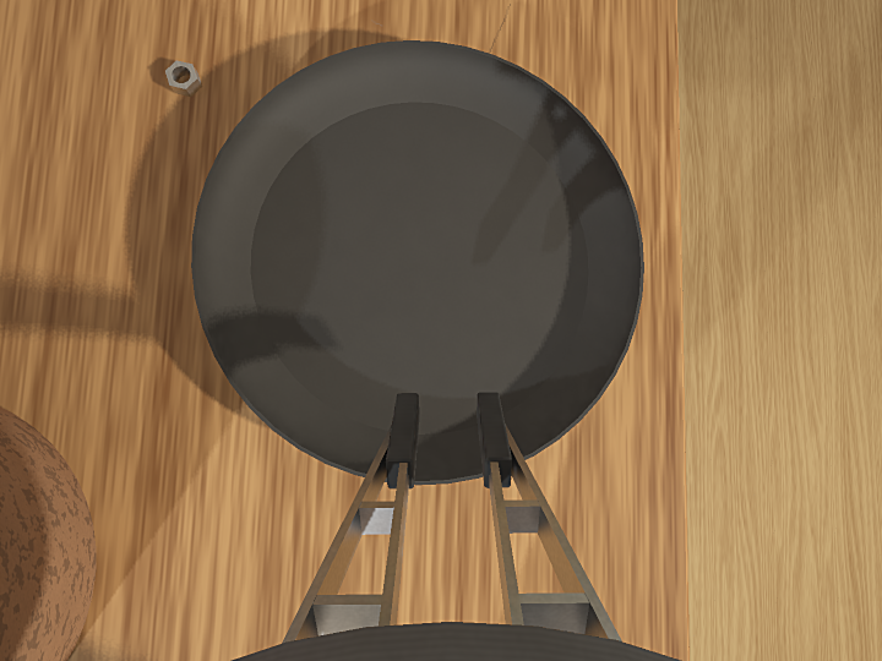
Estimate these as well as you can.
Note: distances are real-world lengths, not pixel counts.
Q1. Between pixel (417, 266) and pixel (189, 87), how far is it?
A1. Approx. 0.10m.

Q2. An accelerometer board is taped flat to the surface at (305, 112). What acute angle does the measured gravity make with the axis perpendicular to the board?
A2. Approx. 35 degrees.

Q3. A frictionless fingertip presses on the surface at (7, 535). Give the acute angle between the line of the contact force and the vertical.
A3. Approx. 77 degrees.

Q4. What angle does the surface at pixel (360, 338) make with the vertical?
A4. Approx. 90 degrees.

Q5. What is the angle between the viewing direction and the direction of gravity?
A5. Approx. 8 degrees.

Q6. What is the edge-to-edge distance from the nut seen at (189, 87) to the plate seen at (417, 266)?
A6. Approx. 0.03m.

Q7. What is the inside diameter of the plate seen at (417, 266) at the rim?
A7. Approx. 0.15m.

